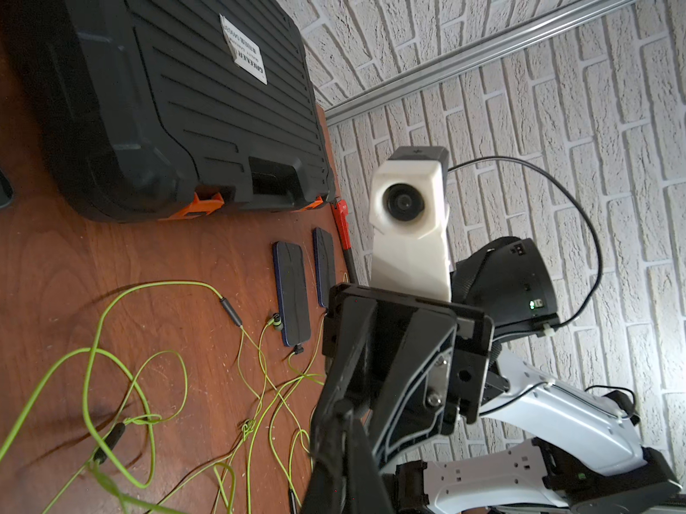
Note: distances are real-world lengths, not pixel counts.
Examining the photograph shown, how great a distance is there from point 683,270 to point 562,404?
54.8cm

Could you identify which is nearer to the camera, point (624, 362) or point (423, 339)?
point (423, 339)

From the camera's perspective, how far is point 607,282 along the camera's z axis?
2.043ft

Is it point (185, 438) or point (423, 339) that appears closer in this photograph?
point (423, 339)

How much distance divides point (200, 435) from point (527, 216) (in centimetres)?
73.8

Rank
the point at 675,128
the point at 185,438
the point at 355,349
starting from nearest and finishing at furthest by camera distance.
the point at 355,349, the point at 185,438, the point at 675,128

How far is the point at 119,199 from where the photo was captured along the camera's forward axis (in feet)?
0.611

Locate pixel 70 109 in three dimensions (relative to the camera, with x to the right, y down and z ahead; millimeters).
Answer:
(-164, -83, 177)

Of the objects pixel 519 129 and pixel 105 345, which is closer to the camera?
pixel 105 345

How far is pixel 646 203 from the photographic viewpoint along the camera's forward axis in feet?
1.932

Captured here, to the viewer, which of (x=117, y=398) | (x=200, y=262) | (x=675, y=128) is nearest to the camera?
(x=117, y=398)

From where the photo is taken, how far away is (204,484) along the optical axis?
0.827 feet

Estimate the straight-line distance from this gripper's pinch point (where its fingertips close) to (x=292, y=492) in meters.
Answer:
0.343

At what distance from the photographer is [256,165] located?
0.306 metres

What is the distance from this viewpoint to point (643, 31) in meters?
0.569

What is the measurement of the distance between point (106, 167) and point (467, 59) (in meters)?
0.750

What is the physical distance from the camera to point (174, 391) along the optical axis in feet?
0.804

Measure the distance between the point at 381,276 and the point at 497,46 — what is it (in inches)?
28.40

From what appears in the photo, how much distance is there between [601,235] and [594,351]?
0.808 feet

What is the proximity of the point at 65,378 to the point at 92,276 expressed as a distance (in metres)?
0.065

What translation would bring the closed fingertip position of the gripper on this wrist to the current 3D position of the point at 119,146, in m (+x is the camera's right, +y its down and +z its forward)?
(-0.135, -0.115, 0.081)

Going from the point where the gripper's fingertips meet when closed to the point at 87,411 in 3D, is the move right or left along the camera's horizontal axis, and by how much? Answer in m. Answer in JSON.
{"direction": "left", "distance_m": 0.169}

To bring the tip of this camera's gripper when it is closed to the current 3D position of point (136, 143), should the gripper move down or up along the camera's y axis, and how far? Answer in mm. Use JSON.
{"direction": "up", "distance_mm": 118}

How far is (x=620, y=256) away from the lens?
24.04 inches

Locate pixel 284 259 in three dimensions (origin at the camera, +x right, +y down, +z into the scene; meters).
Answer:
(-0.085, 0.004, 0.425)

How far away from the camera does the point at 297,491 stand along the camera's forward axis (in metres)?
0.366

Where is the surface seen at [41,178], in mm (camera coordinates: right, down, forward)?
(-200, -49, 194)
